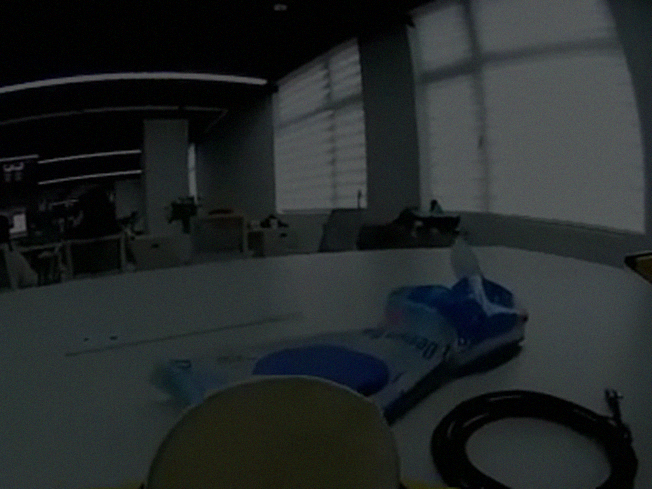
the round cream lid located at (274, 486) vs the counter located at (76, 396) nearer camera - the round cream lid
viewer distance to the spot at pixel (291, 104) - 454 centimetres
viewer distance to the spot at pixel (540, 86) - 196 centimetres
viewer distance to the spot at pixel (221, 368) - 25 centimetres
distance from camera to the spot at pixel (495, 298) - 35 centimetres
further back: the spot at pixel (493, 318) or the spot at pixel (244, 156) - the spot at pixel (244, 156)
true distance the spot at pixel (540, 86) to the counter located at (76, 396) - 264 centimetres
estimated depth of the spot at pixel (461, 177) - 259 centimetres
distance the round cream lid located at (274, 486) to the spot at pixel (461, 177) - 276 centimetres
